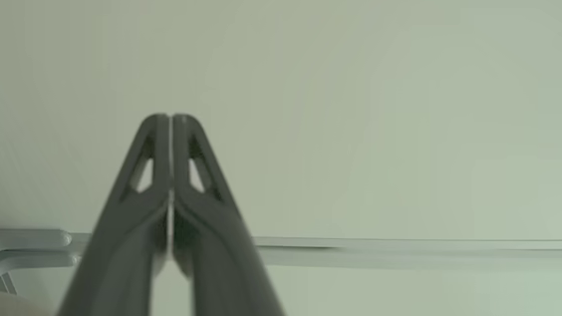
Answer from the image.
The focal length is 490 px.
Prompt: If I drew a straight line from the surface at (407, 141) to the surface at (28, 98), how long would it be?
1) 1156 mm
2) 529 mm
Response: 2)

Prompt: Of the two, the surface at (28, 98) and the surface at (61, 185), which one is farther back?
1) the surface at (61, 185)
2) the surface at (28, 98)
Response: 1)

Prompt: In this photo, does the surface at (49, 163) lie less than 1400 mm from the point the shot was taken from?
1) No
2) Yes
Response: 2)

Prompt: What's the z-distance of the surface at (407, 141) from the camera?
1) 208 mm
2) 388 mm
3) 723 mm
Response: 3)

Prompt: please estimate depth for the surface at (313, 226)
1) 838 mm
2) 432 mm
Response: 1)

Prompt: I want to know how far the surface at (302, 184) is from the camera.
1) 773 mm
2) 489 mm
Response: 1)

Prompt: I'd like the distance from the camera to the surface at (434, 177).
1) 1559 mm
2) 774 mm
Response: 2)

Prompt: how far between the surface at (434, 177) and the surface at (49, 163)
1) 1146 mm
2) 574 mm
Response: 2)

